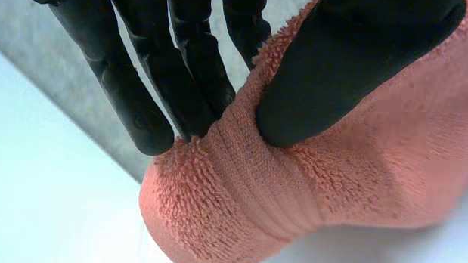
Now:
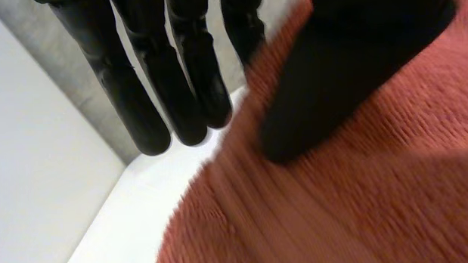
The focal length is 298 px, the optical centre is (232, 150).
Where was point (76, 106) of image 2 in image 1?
[109, 153]
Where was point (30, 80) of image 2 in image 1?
[81, 143]
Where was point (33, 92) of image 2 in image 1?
[85, 152]
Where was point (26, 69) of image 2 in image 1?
[76, 136]
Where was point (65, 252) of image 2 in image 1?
[134, 257]
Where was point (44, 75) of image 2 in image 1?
[86, 135]
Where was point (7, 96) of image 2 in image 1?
[75, 161]
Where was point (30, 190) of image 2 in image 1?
[106, 222]
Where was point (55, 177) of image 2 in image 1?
[115, 211]
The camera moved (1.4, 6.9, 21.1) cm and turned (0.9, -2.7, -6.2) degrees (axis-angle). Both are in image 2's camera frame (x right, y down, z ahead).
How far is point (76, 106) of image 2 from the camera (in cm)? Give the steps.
Same point in image 1: (109, 153)
Lens distortion: small
Corrected for the turn = (109, 153) rotated by (-0.9, 2.7, 6.2) degrees = (125, 145)
Disparity in x = 125 - 76 = 49 px
Pixels from centre = 125 - 232 = -107 px
Depth = (focal length * move right - pixels from centre * move ahead) / disparity = (298 * 1.4 - (-107) * 21.1) / 49 = (417.2 - (-2257.7)) / 49 = 2674.9 / 49 = 54.6 cm
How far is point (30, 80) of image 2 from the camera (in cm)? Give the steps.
Same point in image 1: (81, 143)
Lens distortion: small
Corrected for the turn = (81, 143) rotated by (-0.9, 2.7, 6.2) degrees = (100, 133)
Disparity in x = 100 - 30 = 70 px
Pixels from centre = 100 - 232 = -132 px
Depth = (focal length * move right - pixels from centre * move ahead) / disparity = (298 * 1.4 - (-132) * 21.1) / 70 = (417.2 - (-2785.2)) / 70 = 3202.4 / 70 = 45.7 cm
